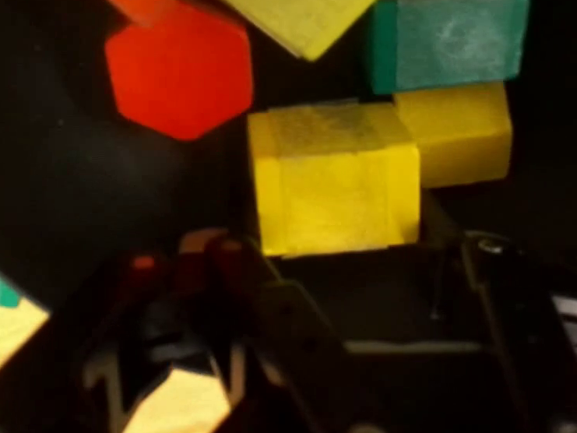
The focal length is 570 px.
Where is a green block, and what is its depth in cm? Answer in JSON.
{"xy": [458, 36], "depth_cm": 13.8}
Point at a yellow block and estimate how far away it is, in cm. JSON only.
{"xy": [337, 200], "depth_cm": 14.0}
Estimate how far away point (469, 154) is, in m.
0.149
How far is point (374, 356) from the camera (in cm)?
9.4
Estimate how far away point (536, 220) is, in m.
0.143
